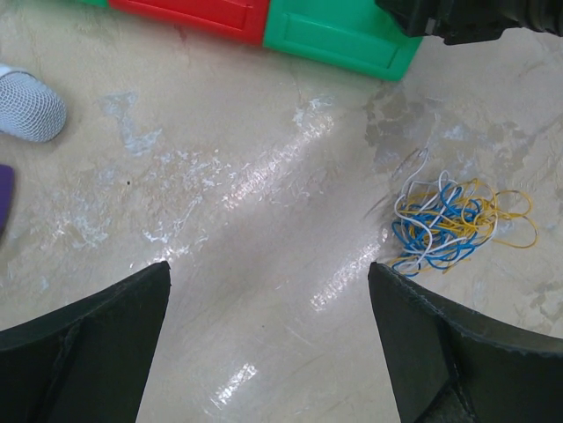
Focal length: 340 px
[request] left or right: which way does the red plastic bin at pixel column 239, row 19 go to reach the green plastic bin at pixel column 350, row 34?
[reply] Right.
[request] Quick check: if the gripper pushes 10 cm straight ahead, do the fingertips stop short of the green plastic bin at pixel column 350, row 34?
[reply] Yes.
